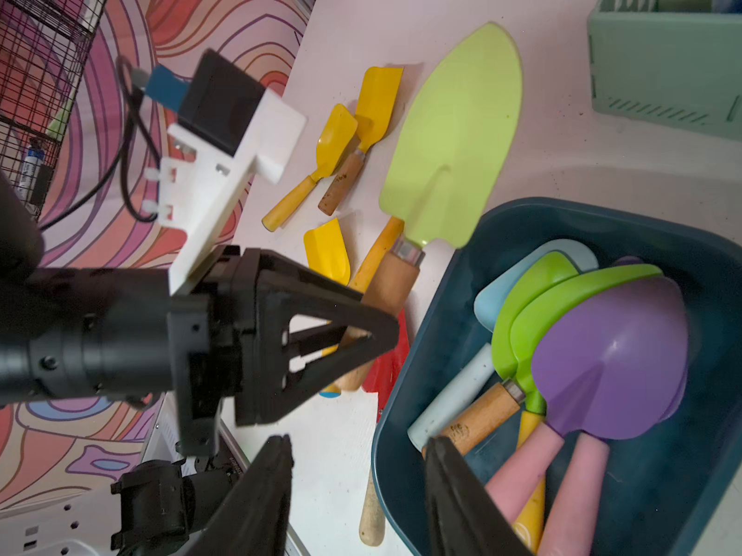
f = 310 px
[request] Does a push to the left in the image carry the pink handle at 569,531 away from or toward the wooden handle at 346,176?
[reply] Toward.
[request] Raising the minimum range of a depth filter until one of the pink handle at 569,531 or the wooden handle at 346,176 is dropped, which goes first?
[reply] The pink handle.
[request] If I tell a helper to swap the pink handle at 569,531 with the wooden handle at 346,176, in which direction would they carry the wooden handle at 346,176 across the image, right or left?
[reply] Right.
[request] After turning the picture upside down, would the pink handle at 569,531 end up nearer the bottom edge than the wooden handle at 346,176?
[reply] No.
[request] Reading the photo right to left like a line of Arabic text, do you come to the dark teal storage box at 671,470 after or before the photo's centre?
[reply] Before.
